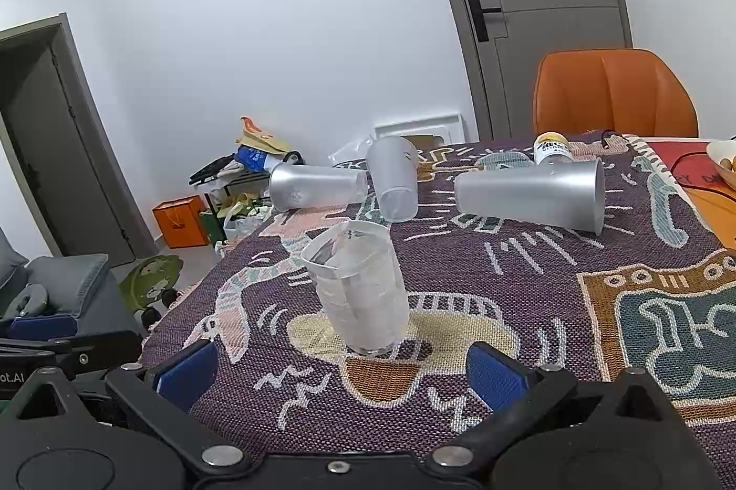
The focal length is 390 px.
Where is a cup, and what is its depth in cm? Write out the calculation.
Position in the image: (393, 157)
Edges: (372, 178), (416, 178)
Apparent size = 416 - 372 = 44 px
True size ~ 6.4 cm
Distance = focal length * true size / apparent size = 390 * 6.4 / 44 = 56.7 cm
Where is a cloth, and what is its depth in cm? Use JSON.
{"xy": [652, 292], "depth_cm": 26.5}
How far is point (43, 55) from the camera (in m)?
2.035
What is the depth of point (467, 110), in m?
1.791
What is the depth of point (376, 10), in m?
1.657
